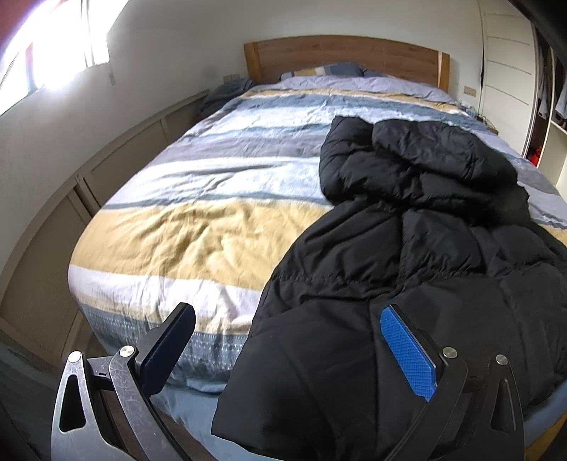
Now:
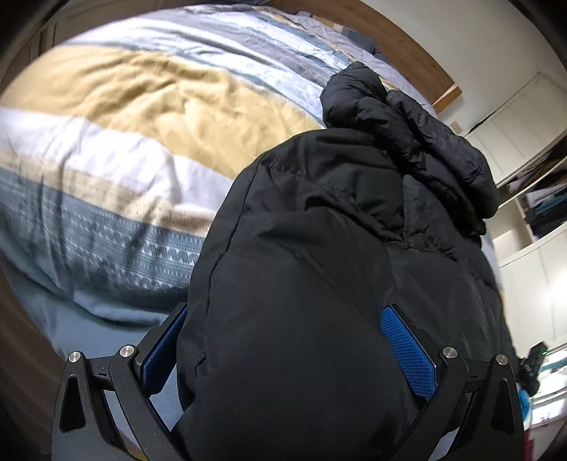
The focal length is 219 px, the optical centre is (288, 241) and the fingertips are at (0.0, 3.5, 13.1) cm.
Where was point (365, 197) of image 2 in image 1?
[352, 268]
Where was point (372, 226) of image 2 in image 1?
[351, 295]
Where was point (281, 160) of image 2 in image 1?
[284, 272]
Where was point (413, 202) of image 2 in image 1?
[411, 240]
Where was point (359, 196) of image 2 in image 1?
[347, 271]
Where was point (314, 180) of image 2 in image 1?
[310, 275]
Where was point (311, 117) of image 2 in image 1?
[314, 205]
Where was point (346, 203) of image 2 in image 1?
[330, 287]
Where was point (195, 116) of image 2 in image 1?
[230, 249]
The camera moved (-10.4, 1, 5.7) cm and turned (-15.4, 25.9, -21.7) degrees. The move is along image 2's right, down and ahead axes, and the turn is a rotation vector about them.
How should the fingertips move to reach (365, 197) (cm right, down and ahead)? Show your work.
Match in image 1: (352, 268)
Lens distortion: small
With the camera's turn undone = (352, 268) rotated by (15.4, -25.9, 21.7) degrees = (250, 212)
Parallax in x = 250 - 365 = -115 px
Pixels from centre = 250 - 288 = -38 px
Depth = (focal length * move right - pixels from centre * move ahead) / parallax = (219 * (-10.4) - (-38) * 5.7) / (-115) = (-2277.6 - (-216.6)) / (-115) = -2061 / (-115) = 17.9 cm
Right of the camera: about 6.7 cm
Down from the camera: about -3.8 cm
Offset = (right, down, depth) - fingertips = (6.7, -3.8, 17.9) - (0.0, 3.5, 13.1) = (6.7, -7.3, 4.8) cm
Between the fingers? no
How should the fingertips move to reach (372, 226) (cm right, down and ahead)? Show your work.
Match in image 1: (351, 295)
Lens distortion: small
With the camera's turn undone = (351, 295) rotated by (15.4, -25.9, 21.7) degrees = (239, 235)
Parallax in x = 239 - 372 = -133 px
Pixels from centre = 239 - 288 = -49 px
Depth = (focal length * move right - pixels from centre * move ahead) / parallax = (219 * (-10.4) - (-49) * 5.7) / (-133) = (-2277.6 - (-279.3)) / (-133) = -1998.3 / (-133) = 15.0 cm
Right of the camera: about 6.1 cm
Down from the camera: about -1.1 cm
Offset = (right, down, depth) - fingertips = (6.1, -1.1, 15.0) - (0.0, 3.5, 13.1) = (6.1, -4.6, 1.9) cm
Between the fingers? no
